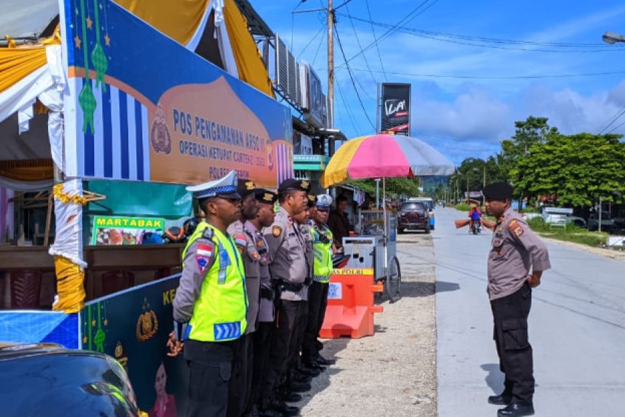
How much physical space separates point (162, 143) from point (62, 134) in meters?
1.13

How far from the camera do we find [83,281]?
11.8ft

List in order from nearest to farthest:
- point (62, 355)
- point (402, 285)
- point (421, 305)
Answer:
point (62, 355)
point (421, 305)
point (402, 285)

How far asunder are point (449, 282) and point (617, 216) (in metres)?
46.2

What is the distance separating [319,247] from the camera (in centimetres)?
659

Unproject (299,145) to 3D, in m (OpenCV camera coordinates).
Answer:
(-0.49, -2.34, 23.76)

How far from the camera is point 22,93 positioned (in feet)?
11.6

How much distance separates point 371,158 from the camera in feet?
36.9

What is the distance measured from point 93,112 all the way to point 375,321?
7.00 metres

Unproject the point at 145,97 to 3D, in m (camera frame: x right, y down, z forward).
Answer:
(-1.13, -0.75, 4.40)

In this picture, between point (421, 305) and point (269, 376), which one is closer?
point (269, 376)

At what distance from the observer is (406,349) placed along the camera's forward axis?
8.05 metres

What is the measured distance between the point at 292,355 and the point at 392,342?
9.25 ft

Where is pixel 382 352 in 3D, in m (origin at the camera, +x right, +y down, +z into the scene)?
(0.86, 1.78, 7.87)

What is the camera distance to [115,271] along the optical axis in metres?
5.37

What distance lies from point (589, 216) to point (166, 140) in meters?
50.1

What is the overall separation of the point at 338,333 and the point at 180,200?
3.57m

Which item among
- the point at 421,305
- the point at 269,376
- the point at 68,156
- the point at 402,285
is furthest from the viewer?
the point at 402,285

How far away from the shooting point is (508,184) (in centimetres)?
558

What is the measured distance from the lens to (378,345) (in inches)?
326

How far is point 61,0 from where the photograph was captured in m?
3.47

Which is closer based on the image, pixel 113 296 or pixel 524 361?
pixel 113 296

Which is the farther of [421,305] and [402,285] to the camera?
[402,285]
